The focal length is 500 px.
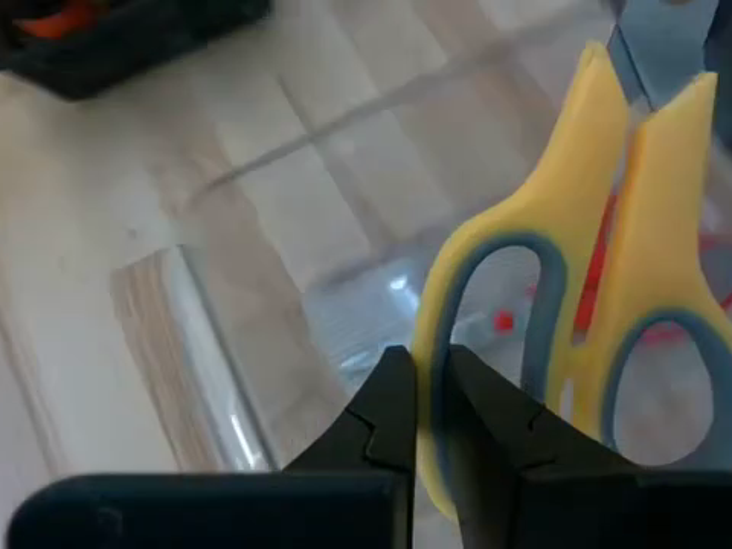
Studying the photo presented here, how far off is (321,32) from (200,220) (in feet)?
0.437

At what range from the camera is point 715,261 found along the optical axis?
24.6 centimetres

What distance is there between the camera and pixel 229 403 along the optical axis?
24.2 centimetres

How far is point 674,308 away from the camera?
9.4cm

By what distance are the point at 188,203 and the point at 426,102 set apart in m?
0.143

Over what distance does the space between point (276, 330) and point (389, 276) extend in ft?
0.207

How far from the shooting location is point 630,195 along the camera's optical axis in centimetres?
9.3

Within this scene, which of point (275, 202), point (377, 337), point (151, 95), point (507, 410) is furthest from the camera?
point (151, 95)

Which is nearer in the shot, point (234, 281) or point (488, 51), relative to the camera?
point (234, 281)

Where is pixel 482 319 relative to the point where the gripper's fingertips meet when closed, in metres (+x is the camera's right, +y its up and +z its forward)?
(0.045, -0.002, 0.136)

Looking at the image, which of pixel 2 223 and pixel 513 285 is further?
pixel 2 223

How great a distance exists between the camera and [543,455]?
6.0cm

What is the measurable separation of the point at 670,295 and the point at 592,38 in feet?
0.819

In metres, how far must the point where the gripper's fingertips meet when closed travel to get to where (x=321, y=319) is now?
0.146

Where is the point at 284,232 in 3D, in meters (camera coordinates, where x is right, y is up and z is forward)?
(-0.043, 0.022, 0.263)

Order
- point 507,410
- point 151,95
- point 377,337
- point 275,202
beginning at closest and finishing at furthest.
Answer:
point 507,410
point 377,337
point 275,202
point 151,95

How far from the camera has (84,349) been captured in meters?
0.252

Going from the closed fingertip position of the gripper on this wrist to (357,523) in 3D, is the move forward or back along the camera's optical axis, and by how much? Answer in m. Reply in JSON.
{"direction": "back", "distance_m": 0.074}

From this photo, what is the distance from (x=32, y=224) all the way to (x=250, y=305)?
13.0cm

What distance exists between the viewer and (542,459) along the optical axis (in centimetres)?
5.9

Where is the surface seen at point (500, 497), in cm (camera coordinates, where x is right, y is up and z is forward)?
(1.8, -2.9, 6.3)

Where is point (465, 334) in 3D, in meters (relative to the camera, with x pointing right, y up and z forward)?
(0.050, -0.030, 0.243)

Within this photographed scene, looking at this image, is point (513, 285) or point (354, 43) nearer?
point (513, 285)

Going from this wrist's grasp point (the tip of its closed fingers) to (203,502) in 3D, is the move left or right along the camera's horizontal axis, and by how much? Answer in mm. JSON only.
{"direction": "left", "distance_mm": 25}

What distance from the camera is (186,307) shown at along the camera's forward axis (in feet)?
0.838

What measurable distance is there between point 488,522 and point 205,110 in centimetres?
27.4

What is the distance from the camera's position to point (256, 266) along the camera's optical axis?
259 mm
